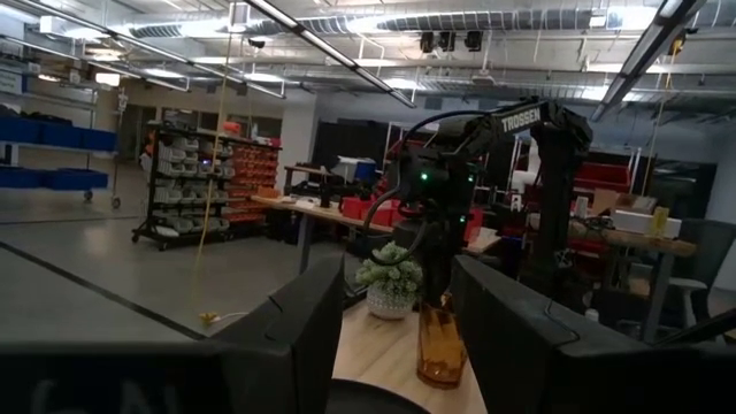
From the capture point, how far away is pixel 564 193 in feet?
2.144

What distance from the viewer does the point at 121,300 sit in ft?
8.441

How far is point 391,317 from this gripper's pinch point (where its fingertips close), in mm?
637

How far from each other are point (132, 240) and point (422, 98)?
410.5cm

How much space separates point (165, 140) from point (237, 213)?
1.344 m

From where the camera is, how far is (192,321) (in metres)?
2.459

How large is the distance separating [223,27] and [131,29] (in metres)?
1.347

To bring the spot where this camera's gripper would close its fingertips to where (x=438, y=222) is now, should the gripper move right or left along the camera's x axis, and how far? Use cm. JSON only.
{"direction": "right", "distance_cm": 8.3}

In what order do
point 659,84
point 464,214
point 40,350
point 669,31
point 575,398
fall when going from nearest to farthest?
point 40,350
point 575,398
point 464,214
point 669,31
point 659,84

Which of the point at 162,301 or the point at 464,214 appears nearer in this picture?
the point at 464,214

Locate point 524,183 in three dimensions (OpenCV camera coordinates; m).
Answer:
(0.922, -0.160, 2.217)

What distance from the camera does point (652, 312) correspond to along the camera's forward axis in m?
1.975

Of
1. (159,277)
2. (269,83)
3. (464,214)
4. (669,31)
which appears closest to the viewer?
(464,214)

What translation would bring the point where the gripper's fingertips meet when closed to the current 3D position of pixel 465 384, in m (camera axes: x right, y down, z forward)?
(0.127, 0.234, 0.427)

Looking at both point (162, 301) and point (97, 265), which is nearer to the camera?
point (162, 301)

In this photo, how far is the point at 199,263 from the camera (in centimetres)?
359.7

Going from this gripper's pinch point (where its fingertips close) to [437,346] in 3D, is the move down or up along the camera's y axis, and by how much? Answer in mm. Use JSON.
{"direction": "down", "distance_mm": 172}

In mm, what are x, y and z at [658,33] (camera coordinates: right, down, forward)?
(1673, -1025, 2139)

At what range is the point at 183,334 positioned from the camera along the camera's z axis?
2.275 meters

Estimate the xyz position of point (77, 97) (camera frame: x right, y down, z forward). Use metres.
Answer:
(-4.026, -1.554, 5.059)

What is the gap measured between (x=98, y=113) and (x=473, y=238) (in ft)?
18.188

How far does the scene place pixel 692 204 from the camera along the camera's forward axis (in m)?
3.775

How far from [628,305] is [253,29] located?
4.508 metres

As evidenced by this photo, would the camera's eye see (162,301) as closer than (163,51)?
Yes

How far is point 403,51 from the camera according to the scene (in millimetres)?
4712

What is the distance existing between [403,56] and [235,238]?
3191 mm

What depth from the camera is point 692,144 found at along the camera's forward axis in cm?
389.2
